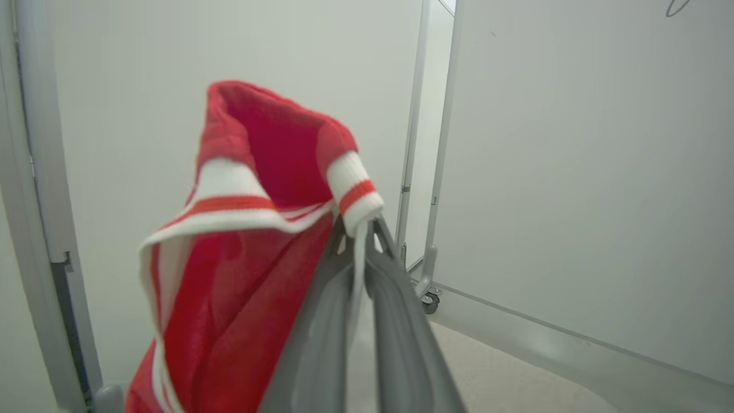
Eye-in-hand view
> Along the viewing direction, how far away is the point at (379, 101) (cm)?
Along the camera's viewing axis, the point at (379, 101) is 90.0 cm out.
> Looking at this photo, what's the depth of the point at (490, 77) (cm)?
Relative to the camera, the point at (490, 77) sits at a depth of 84.9 cm.
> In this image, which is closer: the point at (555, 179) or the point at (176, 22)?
Of the point at (176, 22) and the point at (555, 179), the one nearer the lens is the point at (176, 22).
